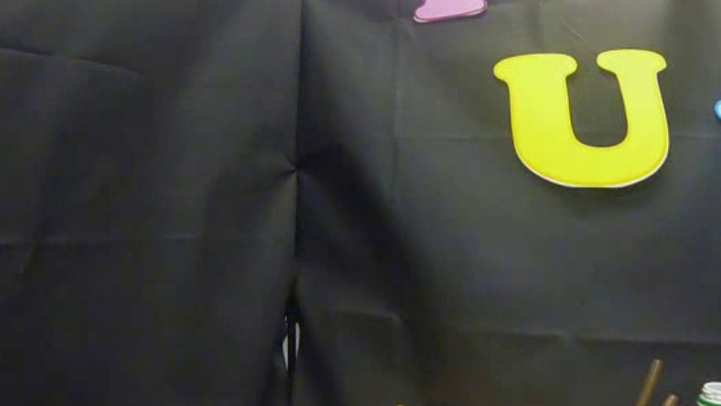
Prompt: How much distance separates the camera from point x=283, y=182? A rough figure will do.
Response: It's roughly 39 in from the lens.

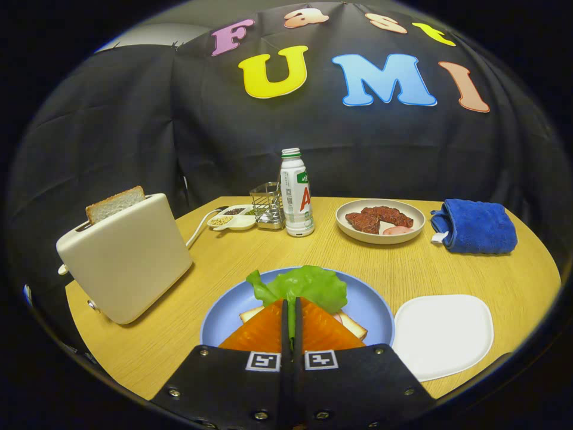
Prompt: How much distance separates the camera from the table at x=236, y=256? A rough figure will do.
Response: It's roughly 15 in from the lens.

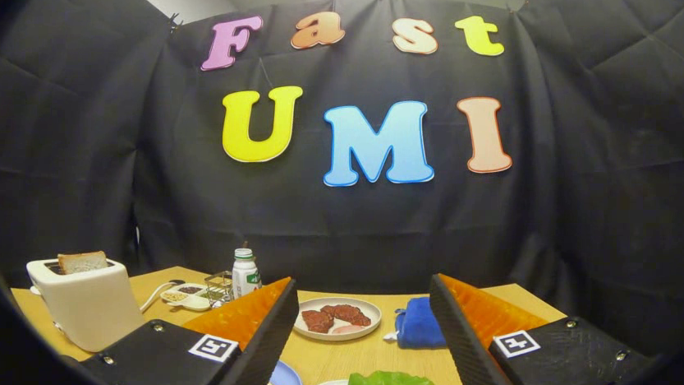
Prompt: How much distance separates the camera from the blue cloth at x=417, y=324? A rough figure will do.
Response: It's roughly 16 in from the lens.

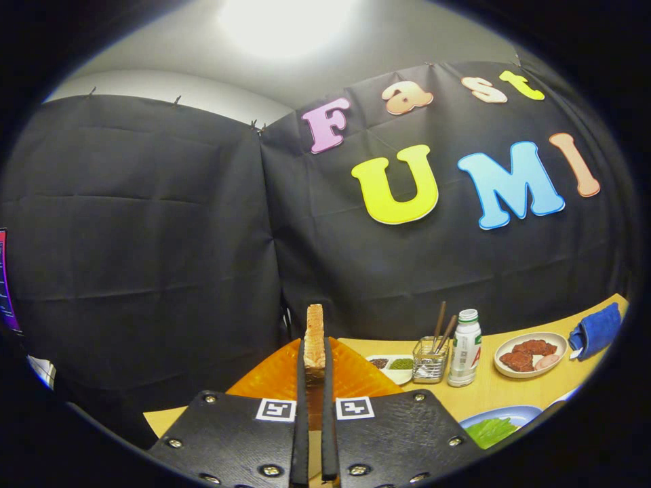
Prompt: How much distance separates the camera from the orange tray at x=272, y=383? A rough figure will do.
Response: It's roughly 3 in from the lens.

